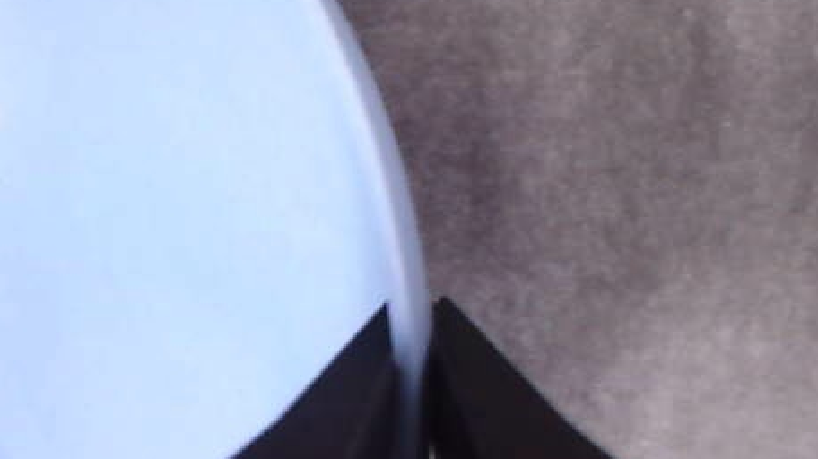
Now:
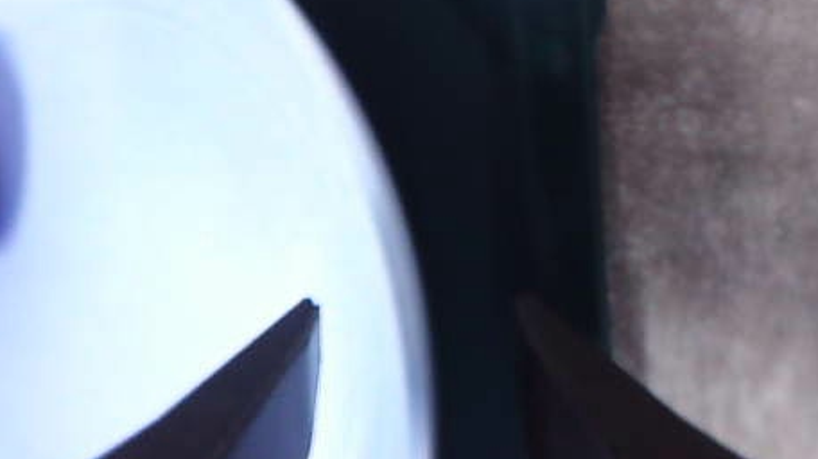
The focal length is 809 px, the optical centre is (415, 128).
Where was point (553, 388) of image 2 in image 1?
on the gripper
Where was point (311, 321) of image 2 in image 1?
on the gripper
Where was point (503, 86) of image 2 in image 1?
out of view
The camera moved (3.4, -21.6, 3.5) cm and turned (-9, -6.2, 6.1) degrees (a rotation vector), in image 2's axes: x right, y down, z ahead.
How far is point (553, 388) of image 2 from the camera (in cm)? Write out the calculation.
Same point in image 1: it moves with the camera, so can't triangulate
Depth ≈ 9.7 cm
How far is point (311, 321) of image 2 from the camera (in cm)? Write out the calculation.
Same point in image 1: it moves with the camera, so can't triangulate
Depth ≈ 11.4 cm
